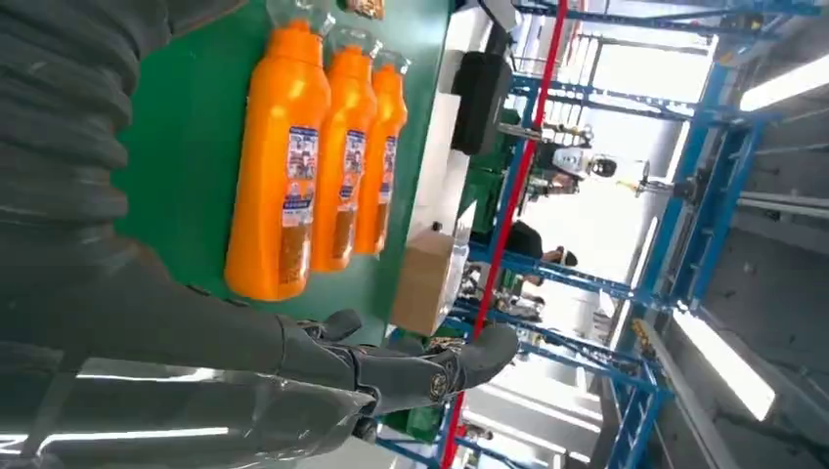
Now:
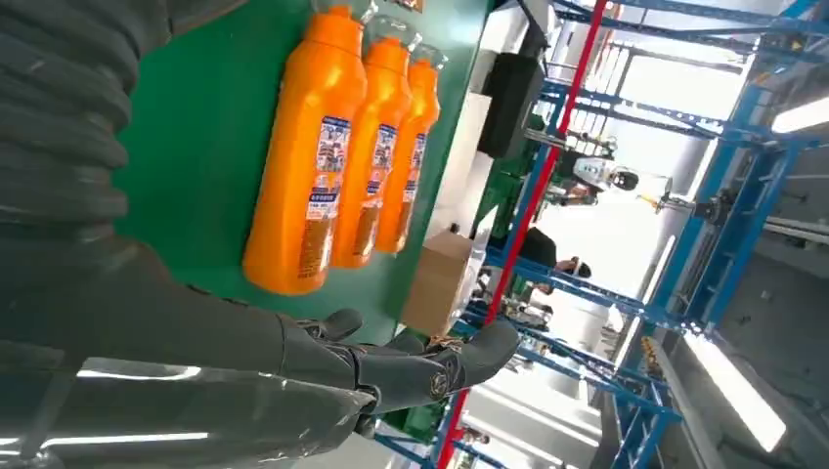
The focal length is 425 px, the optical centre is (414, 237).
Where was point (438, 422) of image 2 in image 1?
[439, 421]
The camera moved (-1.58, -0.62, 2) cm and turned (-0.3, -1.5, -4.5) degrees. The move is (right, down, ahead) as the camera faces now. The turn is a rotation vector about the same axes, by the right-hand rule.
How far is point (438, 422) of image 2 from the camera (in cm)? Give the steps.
Match in image 1: (439, 421)
Lens distortion: small
With the camera's turn undone = (439, 421) rotated by (0.3, 1.5, 4.5) degrees = (436, 420)
Shift in x = 436 - 438 = -2 px, too small to triangulate
Depth ≈ 312.0 cm
